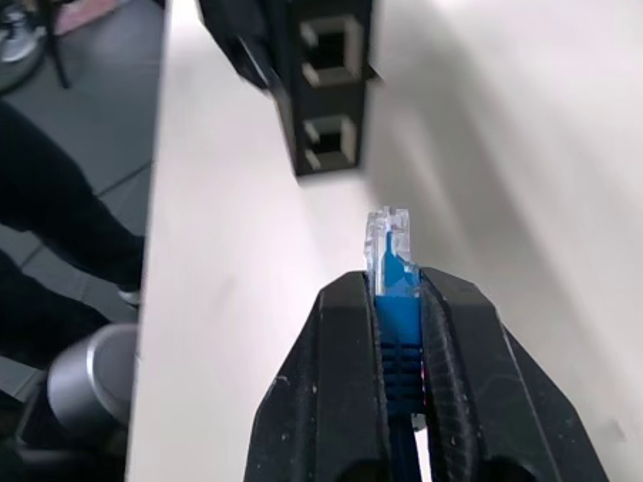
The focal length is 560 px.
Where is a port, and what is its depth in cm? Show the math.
Location: (333, 39)
Opposite edges: (303, 53), (361, 49)
Size in the image = √((361 - 303)² + (53 - 49)²) = 58 px
Physical size ≈ 1.3 cm
Distance = focal length × physical size / size in the image = 560 × 1.3 / 58 = 12.6 cm
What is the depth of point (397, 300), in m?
0.09
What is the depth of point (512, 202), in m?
0.21
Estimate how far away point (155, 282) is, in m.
0.26
